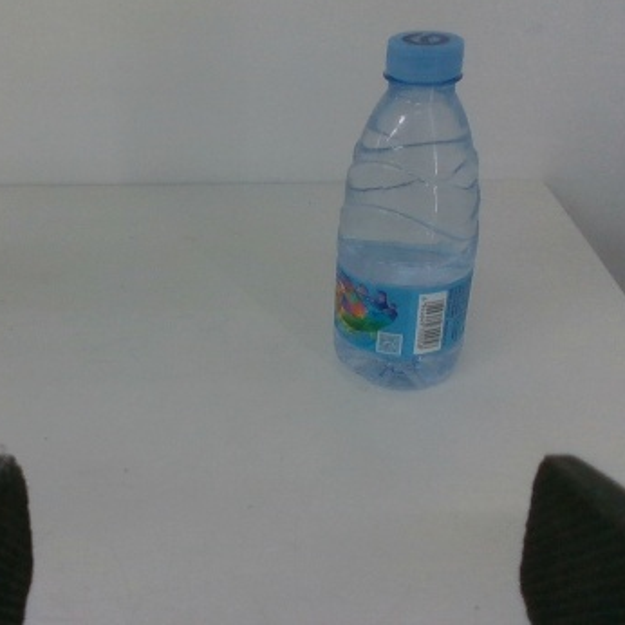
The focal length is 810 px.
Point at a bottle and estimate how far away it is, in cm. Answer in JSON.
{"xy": [409, 215], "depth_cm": 35.6}
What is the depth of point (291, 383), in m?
0.41
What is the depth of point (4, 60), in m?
0.58
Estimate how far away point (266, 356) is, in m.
0.43
